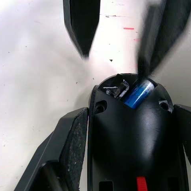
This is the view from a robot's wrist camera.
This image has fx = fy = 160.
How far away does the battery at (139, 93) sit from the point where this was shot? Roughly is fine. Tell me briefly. The camera sees the battery at (139, 93) at a depth of 10 centimetres.
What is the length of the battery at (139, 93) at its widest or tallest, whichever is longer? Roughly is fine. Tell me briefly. The span of the battery at (139, 93) along its longest direction is 2 centimetres.
